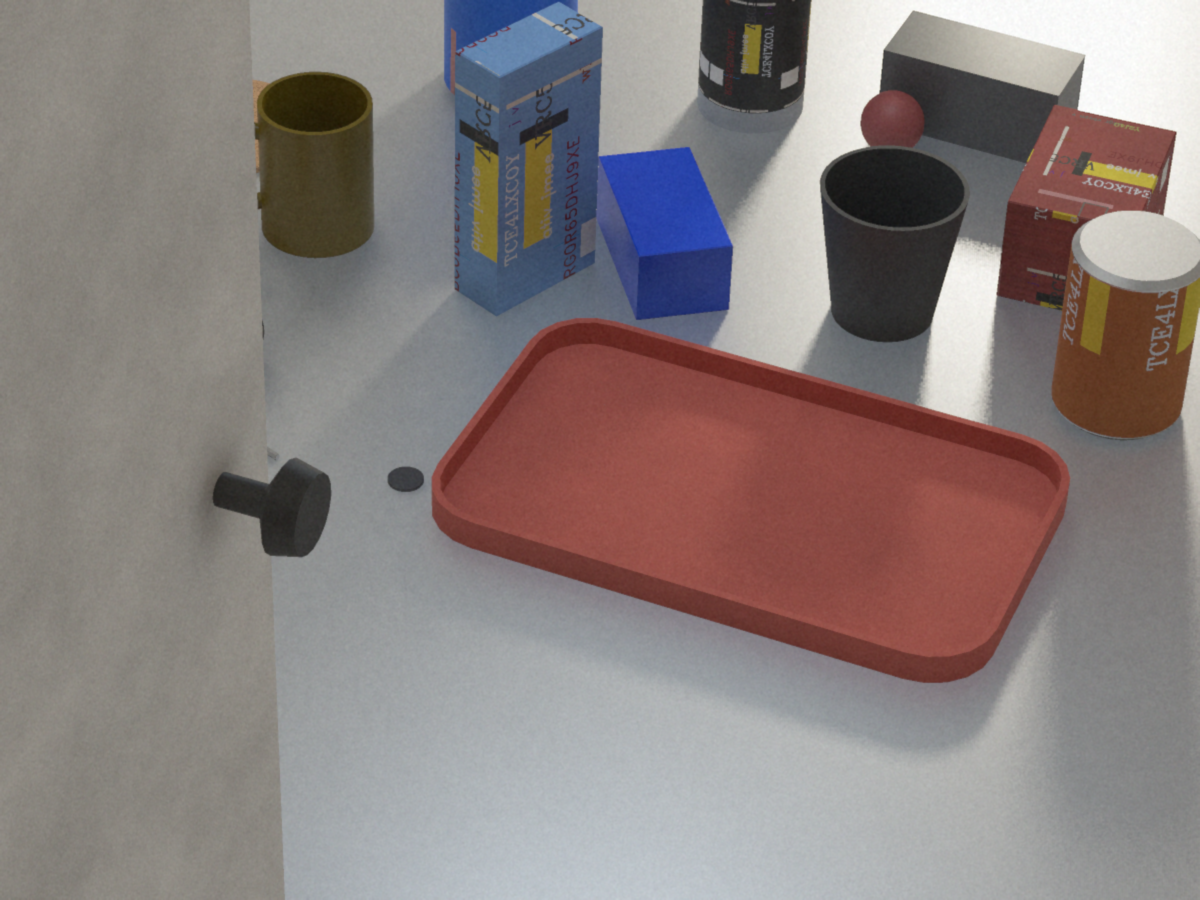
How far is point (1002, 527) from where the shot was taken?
1861mm

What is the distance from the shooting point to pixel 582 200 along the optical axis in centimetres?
200.5

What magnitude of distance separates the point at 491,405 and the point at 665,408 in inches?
3.93

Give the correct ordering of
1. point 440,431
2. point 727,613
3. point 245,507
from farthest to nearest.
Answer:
point 440,431 → point 727,613 → point 245,507

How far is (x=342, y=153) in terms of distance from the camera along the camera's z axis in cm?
200.0

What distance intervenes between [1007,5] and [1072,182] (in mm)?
314

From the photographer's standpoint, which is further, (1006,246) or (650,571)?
(1006,246)

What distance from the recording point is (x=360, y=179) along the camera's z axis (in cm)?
202.2

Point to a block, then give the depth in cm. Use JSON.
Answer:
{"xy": [664, 233], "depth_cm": 199.0}

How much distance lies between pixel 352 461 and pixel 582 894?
13.68 inches

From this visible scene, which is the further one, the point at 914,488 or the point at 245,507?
the point at 914,488

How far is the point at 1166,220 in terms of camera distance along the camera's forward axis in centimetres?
190.4

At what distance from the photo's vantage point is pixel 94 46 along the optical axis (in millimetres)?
806

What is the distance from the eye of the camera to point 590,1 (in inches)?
89.57

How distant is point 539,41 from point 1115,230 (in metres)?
0.34

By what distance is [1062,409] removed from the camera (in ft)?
6.35

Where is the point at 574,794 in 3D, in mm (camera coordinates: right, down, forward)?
(-13, 169, 1696)

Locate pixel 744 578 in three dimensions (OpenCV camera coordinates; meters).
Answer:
(0.076, 0.068, 1.822)
